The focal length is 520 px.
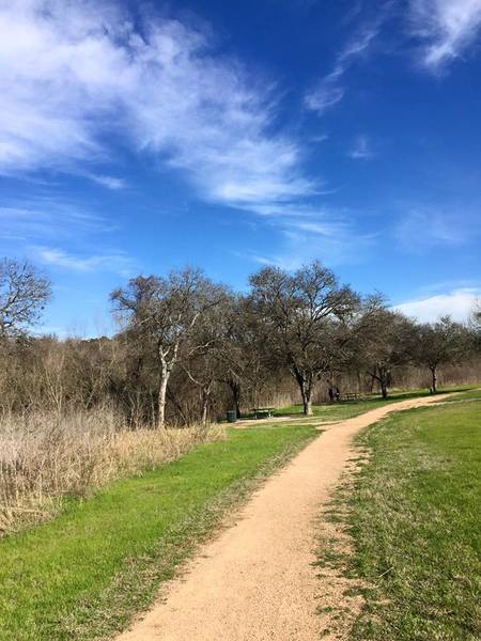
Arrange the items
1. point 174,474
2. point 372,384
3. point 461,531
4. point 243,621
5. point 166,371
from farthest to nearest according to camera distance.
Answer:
point 372,384, point 166,371, point 174,474, point 461,531, point 243,621

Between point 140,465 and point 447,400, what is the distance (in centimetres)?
2741

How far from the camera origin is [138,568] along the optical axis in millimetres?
6355

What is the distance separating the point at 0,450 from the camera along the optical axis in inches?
433

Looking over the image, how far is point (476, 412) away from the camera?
72.2ft

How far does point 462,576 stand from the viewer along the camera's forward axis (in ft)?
16.8

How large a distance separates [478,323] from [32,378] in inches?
1591

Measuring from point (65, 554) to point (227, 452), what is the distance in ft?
32.9

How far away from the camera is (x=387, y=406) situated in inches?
1441

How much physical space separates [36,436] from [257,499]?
567 cm

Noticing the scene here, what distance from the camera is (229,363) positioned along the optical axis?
126 feet

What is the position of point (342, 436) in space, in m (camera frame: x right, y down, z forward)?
(3.84, 4.36, 19.55)

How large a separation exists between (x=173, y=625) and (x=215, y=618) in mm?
392

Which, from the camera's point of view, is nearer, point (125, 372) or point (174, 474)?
point (174, 474)

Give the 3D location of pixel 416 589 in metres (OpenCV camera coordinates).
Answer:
(1.68, 2.57, 4.96)

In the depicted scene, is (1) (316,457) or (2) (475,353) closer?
(1) (316,457)

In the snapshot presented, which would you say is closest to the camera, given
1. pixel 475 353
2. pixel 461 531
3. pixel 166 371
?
pixel 461 531

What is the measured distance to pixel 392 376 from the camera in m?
68.1

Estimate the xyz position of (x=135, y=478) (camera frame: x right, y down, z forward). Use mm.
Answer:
(-2621, 3925, 12930)

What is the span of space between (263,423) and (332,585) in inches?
1003

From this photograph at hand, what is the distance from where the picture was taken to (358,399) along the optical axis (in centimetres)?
5250

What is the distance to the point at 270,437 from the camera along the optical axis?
20562mm
